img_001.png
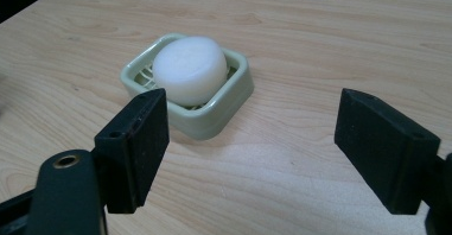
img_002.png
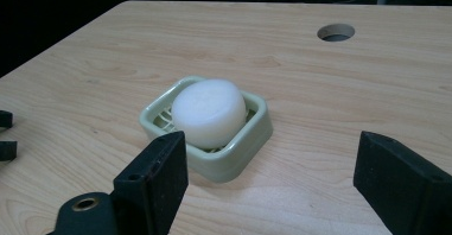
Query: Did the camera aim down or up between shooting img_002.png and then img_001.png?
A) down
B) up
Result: A
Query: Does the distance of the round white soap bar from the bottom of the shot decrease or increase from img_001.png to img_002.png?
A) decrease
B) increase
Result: A
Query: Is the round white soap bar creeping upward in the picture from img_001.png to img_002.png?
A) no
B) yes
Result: A
